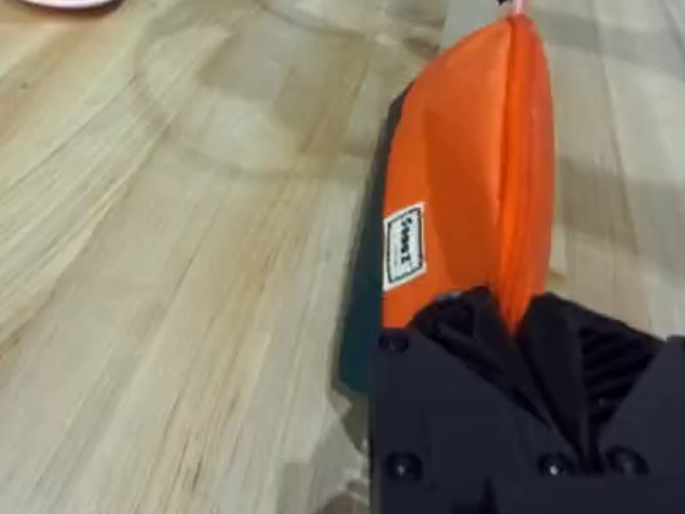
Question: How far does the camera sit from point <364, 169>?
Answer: Approximately 0.348 metres

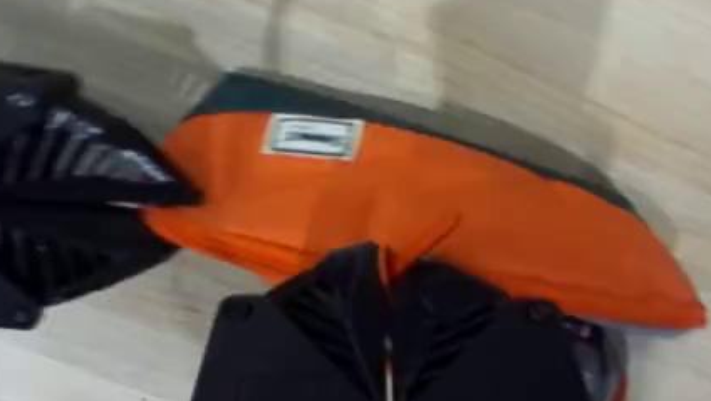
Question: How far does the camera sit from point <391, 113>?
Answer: Approximately 0.288 metres

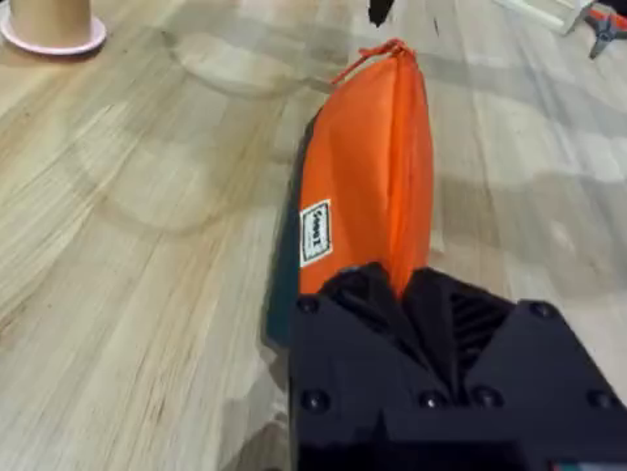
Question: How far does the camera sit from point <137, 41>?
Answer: Approximately 0.418 metres

